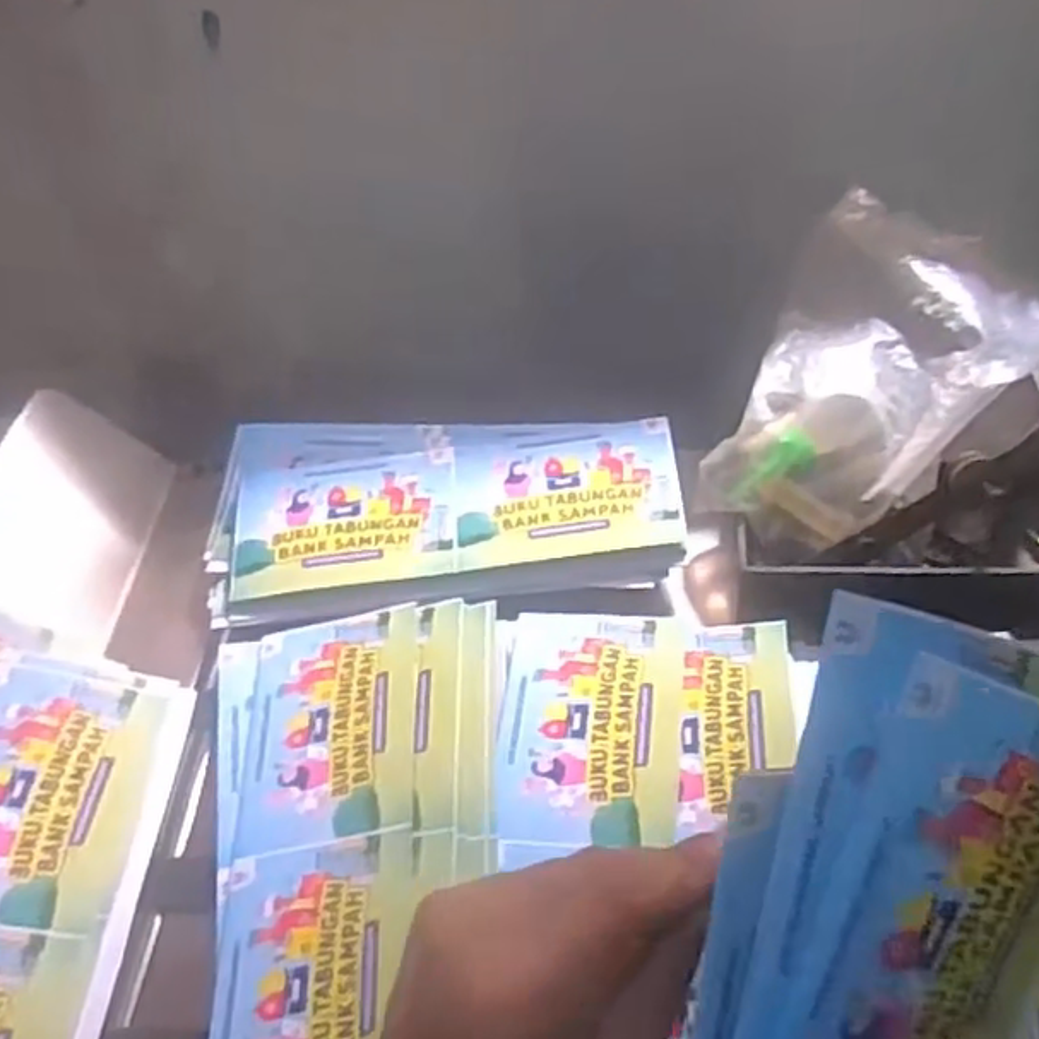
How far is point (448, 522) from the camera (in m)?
0.677
